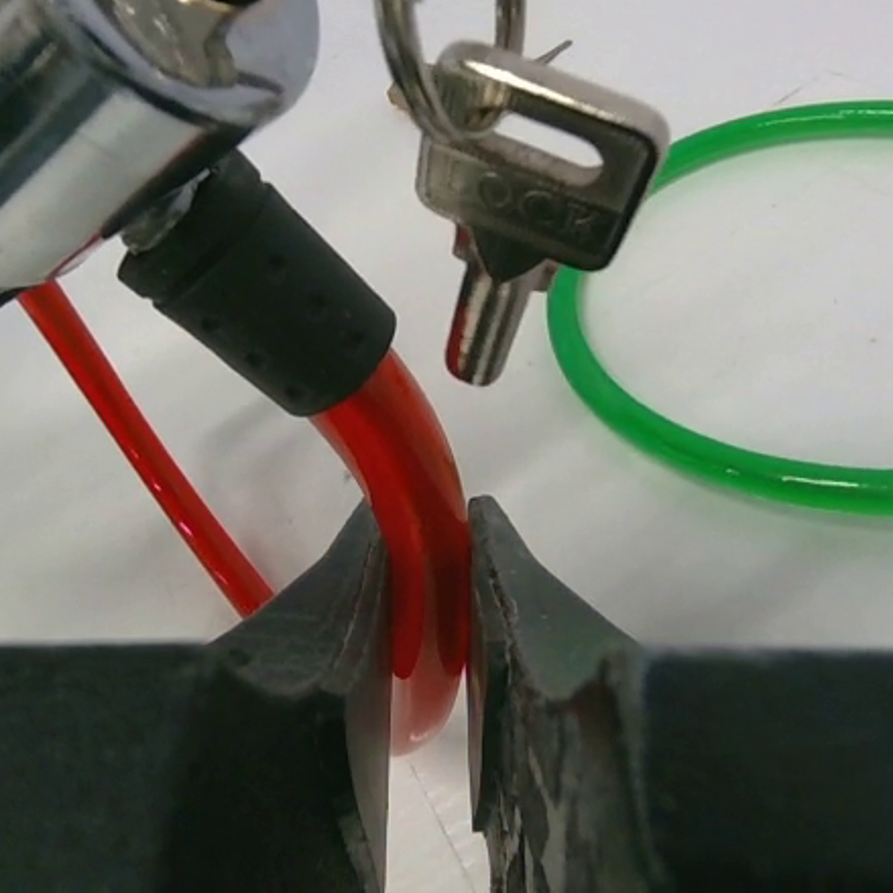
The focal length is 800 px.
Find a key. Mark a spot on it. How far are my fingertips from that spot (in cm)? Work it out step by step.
Where the fingertips would meet: at (430, 513), depth: about 14.9 cm
Key: at (538, 212), depth: about 8.8 cm
Forward = object depth - fingertip depth = 8.8 - 14.9 = -6.1 cm
Right of the fingertips: about 1.2 cm
Down from the fingertips: about -4.1 cm
Total distance = sqrt(forward^2 + right^2 + down^2) = sqrt((-6.1)^2 + 1.2^2 + (-4.1)^2) = 7.4 cm
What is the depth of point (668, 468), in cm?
24.3
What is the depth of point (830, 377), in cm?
24.5
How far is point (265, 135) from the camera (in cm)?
46.6
